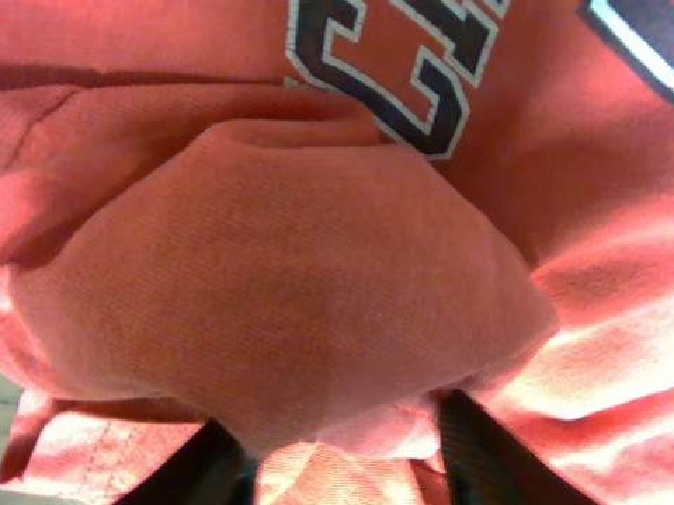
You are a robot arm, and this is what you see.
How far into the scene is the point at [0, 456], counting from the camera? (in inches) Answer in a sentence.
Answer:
The camera sees the point at [0, 456] at a depth of 4.9 inches.
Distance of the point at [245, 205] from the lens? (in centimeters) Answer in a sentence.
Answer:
The distance between the lens and the point at [245, 205] is 7.3 centimeters.
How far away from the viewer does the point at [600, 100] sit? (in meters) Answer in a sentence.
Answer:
The point at [600, 100] sits 0.088 meters from the camera.
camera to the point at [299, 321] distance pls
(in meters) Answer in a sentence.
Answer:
From the viewpoint of this photo, the point at [299, 321] is 0.074 meters away.
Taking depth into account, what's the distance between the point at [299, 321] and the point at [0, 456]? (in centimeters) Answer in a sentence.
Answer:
The actual distance between the point at [299, 321] and the point at [0, 456] is close to 10.7 centimeters.
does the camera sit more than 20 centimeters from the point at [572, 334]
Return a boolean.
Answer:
false
